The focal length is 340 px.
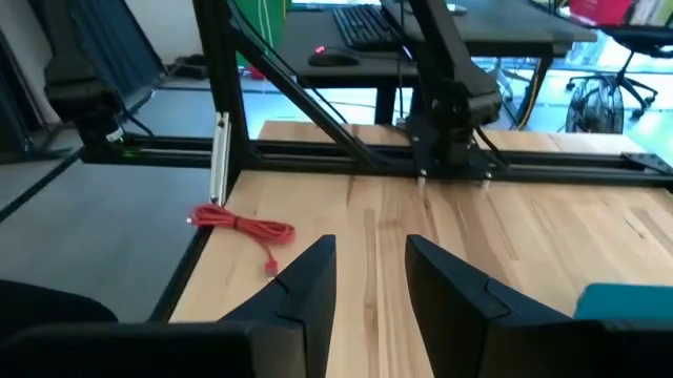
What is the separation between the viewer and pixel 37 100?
2183 millimetres

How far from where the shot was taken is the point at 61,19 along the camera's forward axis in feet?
1.679

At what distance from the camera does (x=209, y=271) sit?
0.419 metres

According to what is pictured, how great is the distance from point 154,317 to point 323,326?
0.369 meters

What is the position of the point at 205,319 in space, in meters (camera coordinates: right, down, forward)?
(-0.149, 0.141, 0.368)

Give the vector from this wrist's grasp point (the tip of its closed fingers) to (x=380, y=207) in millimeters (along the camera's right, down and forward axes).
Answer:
(46, 8, 411)

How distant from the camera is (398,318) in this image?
1.228 feet

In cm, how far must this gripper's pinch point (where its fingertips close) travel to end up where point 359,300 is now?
30.3

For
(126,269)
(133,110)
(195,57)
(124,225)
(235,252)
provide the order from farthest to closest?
1. (195,57)
2. (133,110)
3. (124,225)
4. (126,269)
5. (235,252)

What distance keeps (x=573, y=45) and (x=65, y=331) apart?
1.030m

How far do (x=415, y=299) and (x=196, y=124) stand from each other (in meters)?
2.600

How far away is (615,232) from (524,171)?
155 mm

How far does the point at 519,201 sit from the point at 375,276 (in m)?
0.281

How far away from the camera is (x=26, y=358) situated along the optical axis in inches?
1.40

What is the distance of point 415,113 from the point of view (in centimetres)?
90.5

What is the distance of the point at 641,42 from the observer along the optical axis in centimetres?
242.3

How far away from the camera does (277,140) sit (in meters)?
0.666

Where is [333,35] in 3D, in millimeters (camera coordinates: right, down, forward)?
(-27, -466, 1022)

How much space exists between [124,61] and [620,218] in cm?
305.9

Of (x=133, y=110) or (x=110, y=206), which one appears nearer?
(x=110, y=206)

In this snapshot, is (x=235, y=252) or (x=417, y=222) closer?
(x=235, y=252)

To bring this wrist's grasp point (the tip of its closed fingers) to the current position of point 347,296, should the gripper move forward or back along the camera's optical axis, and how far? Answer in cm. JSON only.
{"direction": "forward", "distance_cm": 28.7}

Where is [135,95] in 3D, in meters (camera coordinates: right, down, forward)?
(-1.643, -0.751, 2.670)

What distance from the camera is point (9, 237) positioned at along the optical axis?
156.3 cm

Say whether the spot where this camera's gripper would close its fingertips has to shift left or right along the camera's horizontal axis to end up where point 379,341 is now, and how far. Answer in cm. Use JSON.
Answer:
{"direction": "right", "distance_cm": 2.7}

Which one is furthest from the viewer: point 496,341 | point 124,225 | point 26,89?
point 26,89

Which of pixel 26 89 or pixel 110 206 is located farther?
pixel 26 89
